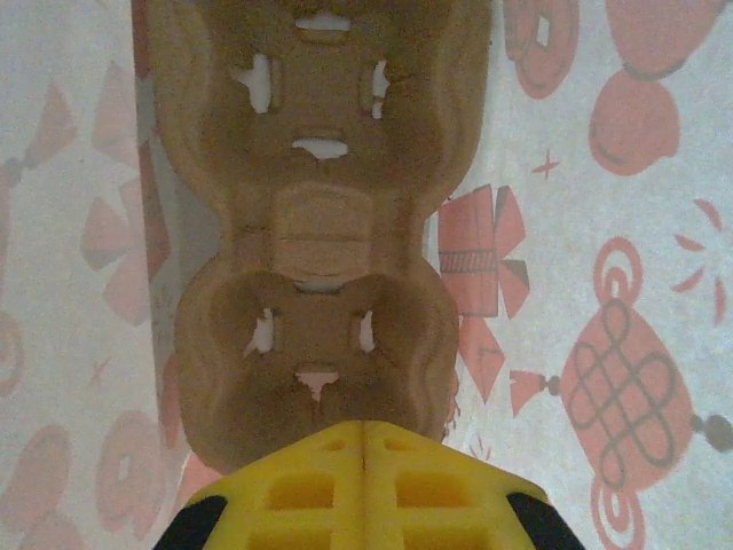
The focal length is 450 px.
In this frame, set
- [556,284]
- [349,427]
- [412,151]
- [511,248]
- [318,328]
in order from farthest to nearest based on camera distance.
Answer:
1. [318,328]
2. [412,151]
3. [511,248]
4. [556,284]
5. [349,427]

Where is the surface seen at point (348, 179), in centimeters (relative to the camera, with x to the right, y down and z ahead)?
(-0.4, -3.5, 16.3)

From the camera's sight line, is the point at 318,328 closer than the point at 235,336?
No

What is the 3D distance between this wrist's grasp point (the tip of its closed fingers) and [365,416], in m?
0.112

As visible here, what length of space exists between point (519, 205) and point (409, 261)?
45mm

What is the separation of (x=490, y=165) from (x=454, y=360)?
0.076 m

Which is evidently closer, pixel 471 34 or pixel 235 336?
pixel 471 34

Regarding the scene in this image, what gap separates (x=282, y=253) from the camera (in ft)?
0.520

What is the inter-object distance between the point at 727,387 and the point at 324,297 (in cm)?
15.6

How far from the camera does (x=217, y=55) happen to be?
144mm

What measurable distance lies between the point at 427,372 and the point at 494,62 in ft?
0.378

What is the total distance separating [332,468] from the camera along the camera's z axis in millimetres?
71

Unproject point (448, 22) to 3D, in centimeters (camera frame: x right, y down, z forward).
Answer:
(2.9, -8.3, 14.6)

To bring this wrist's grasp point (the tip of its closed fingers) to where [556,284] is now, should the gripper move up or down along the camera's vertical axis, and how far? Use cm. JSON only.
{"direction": "up", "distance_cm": 3.3}

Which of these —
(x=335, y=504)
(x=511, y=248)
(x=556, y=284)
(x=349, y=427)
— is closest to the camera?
(x=335, y=504)

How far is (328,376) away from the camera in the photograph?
0.723ft

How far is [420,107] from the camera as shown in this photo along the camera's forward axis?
0.162m

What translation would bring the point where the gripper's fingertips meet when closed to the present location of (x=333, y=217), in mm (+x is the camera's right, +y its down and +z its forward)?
(-10, -56, 63)

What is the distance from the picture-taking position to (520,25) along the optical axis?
5.15 inches

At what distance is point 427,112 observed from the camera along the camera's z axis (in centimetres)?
15.9

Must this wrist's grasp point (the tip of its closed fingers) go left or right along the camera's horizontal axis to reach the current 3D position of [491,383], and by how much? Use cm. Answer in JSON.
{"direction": "right", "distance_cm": 4.5}

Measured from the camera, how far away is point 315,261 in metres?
0.161

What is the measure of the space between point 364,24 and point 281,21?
0.108ft

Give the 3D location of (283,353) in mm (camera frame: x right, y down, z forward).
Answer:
(-36, 36, 213)

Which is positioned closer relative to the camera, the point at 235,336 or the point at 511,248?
the point at 511,248

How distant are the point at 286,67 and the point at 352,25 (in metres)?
0.031

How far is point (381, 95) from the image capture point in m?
0.188
